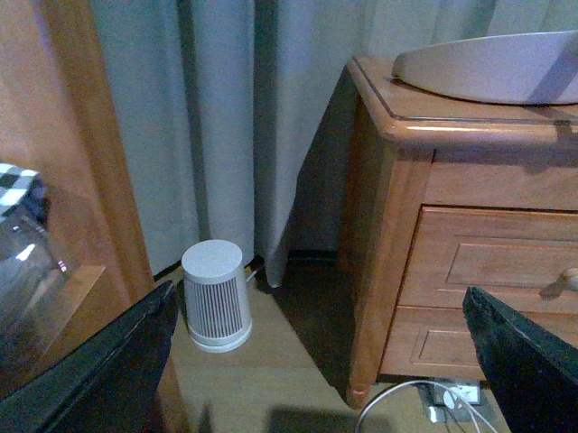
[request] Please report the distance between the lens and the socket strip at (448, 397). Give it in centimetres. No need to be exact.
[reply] 60
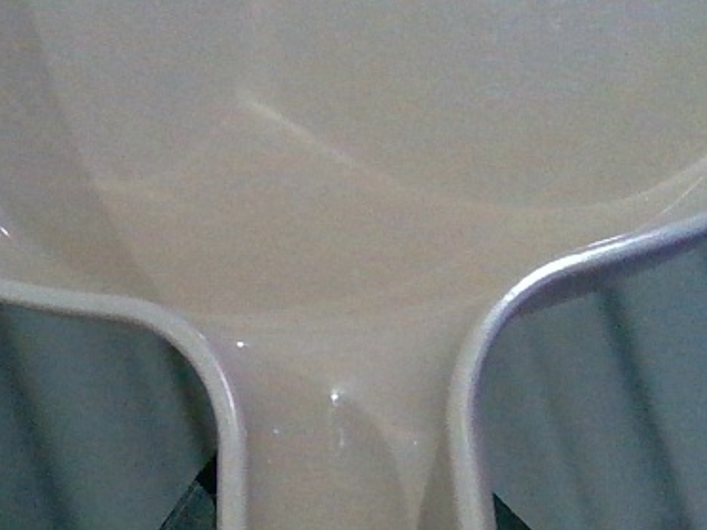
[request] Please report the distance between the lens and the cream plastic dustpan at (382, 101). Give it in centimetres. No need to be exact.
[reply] 18
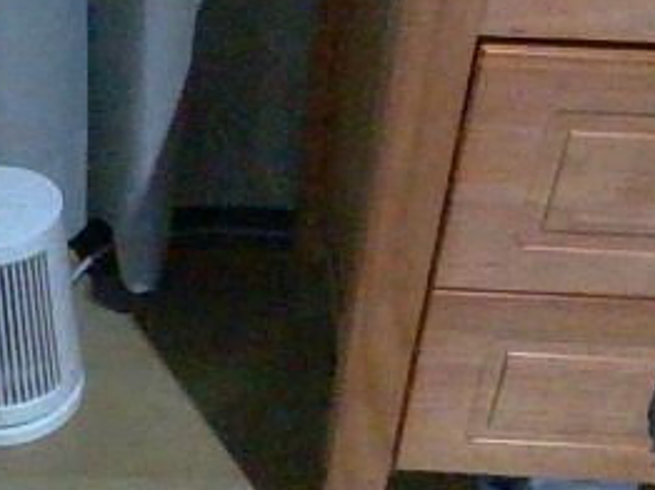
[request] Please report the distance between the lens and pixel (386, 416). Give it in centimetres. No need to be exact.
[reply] 64
